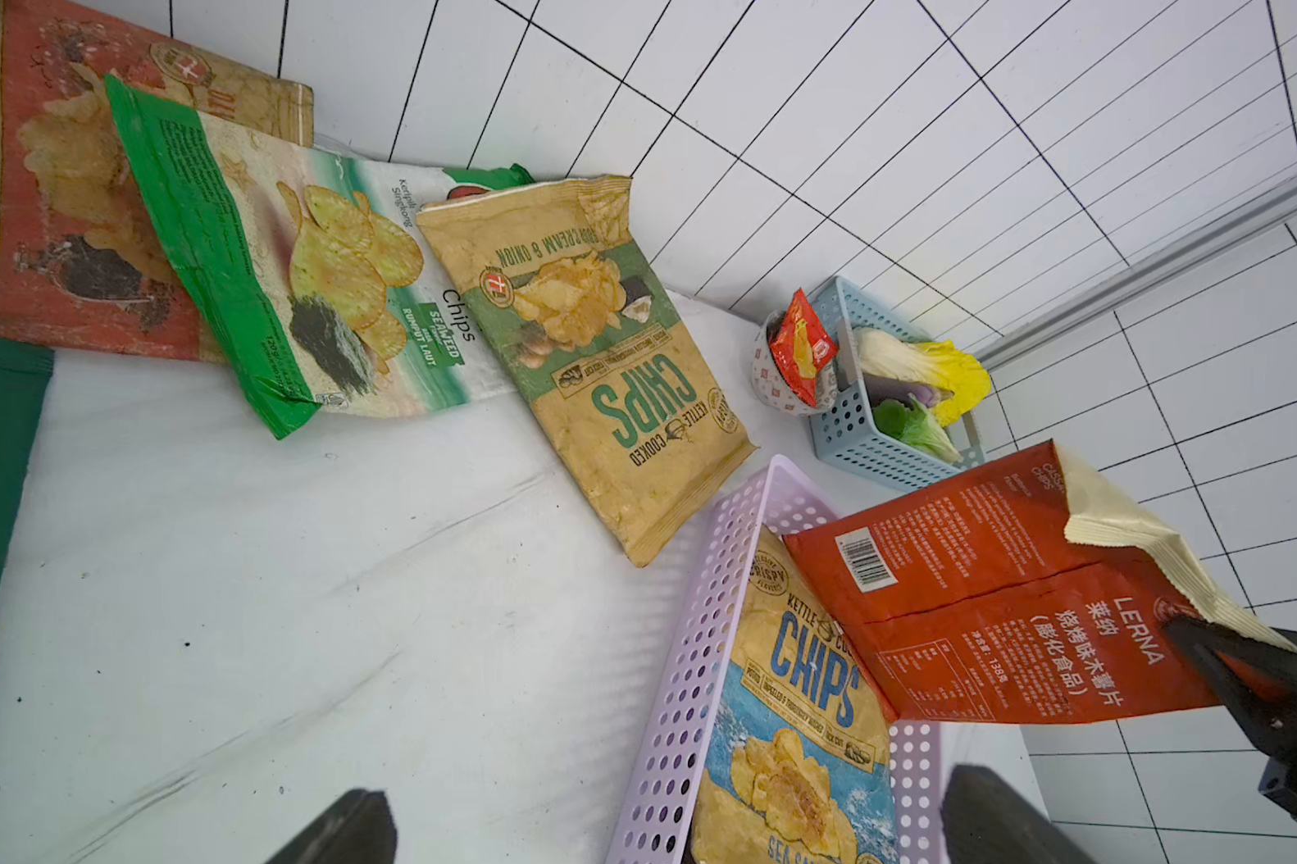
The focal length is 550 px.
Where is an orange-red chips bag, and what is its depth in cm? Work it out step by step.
Location: (978, 585)
Endpoints: (992, 463), (1087, 721)
Apparent size = √((1087 − 992)² + (721 − 463)²) = 275 px
True size ≈ 17.6 cm
Depth = focal length × true size ÷ apparent size = 550 × 17.6 ÷ 275 = 35.2 cm
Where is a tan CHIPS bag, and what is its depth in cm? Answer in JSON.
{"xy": [546, 264], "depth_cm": 45.4}
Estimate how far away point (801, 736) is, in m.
0.429
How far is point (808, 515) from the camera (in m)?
0.504
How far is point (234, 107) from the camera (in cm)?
34.9
